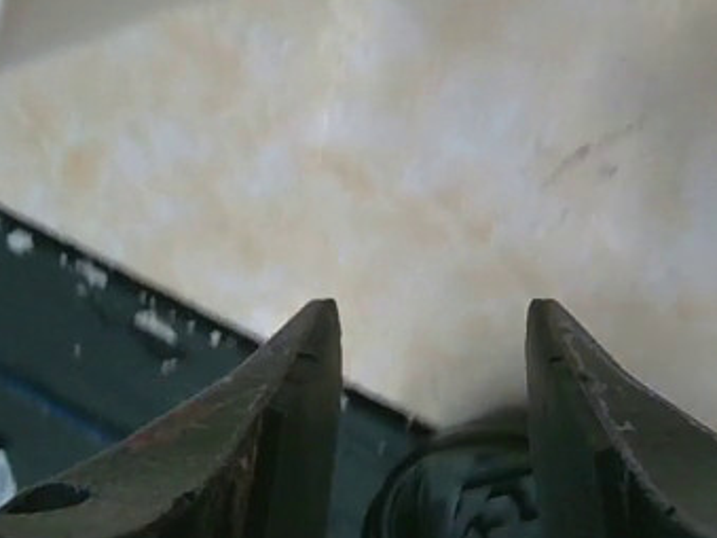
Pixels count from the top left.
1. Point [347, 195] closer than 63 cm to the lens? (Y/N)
Y
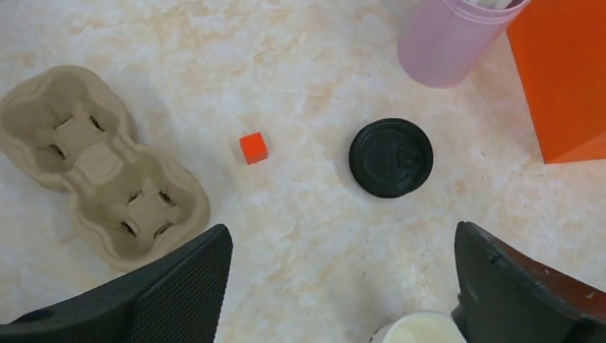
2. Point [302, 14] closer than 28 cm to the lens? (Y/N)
N
